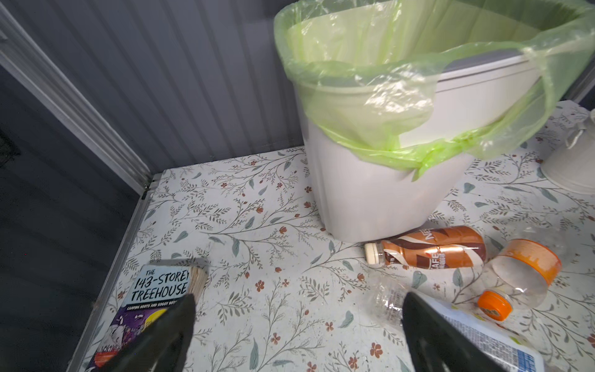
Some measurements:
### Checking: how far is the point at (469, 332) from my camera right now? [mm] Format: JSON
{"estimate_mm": 242}

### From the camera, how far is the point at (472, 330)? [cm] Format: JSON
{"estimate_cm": 24.3}

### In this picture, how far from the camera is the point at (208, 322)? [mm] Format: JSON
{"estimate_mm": 342}

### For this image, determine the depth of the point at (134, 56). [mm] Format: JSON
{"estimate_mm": 403}

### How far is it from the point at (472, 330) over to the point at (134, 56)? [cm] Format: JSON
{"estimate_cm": 67.0}

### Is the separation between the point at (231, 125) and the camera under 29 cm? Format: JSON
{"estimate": false}

